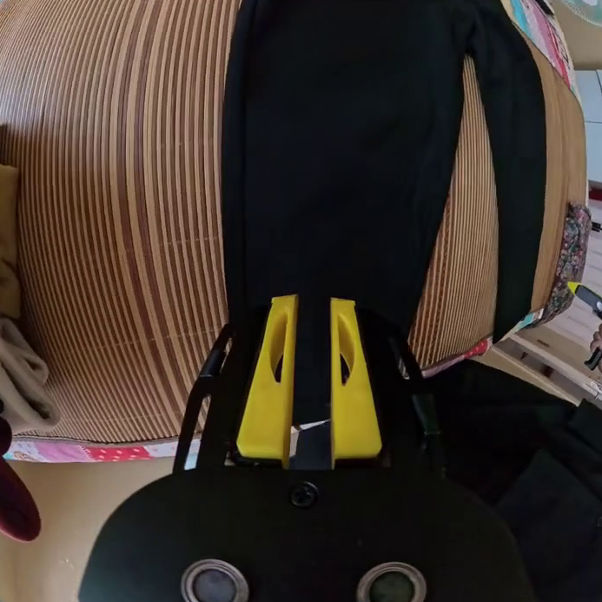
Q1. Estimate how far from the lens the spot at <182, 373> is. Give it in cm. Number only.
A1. 27.6

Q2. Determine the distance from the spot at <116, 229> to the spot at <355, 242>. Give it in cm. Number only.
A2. 26.3

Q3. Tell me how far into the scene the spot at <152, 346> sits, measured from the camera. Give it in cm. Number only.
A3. 25.2

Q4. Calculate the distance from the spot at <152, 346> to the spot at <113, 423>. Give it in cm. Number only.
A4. 15.4

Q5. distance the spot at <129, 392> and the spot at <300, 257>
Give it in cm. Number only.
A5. 27.6

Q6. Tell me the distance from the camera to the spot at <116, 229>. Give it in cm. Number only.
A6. 19.8

